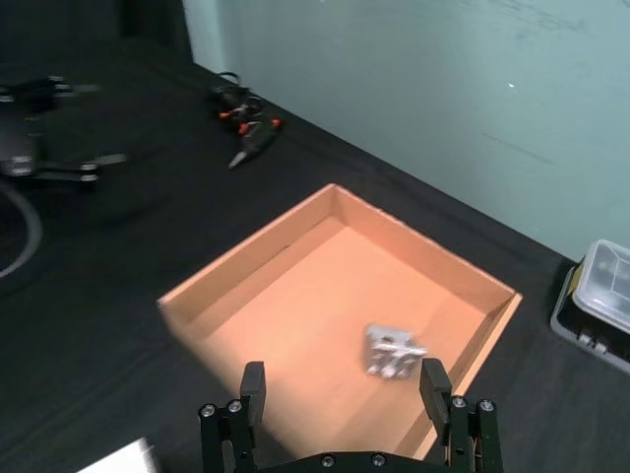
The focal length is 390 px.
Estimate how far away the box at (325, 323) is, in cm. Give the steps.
Real span: about 20.7 cm
Opposite edges: (264, 422), (392, 218)
Apparent span = sqrt((392 - 264)^2 + (422 - 218)^2) = 241 px
Distance from the camera = focal length * real span / apparent span = 390 * 20.7 / 241 = 33.5 cm
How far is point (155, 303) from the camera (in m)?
0.33
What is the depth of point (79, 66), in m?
0.61
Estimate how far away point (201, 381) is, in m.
0.28
